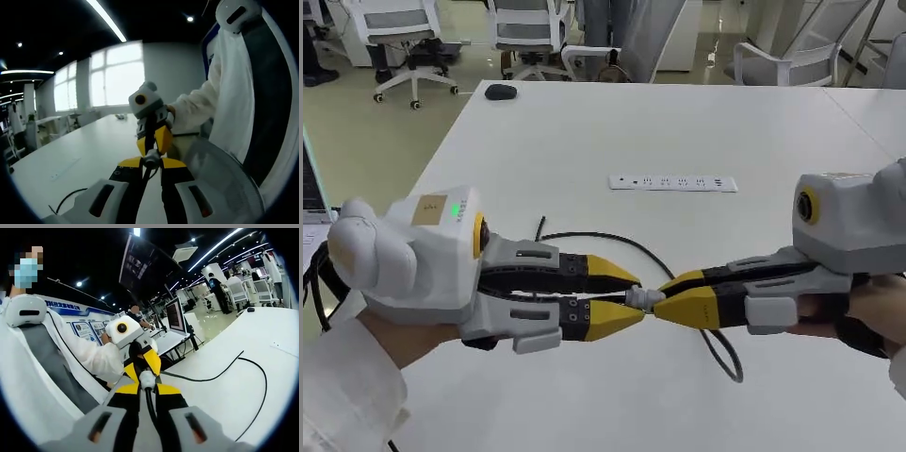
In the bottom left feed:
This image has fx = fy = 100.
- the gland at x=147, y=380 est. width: 0.021 m
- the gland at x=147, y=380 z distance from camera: 0.119 m
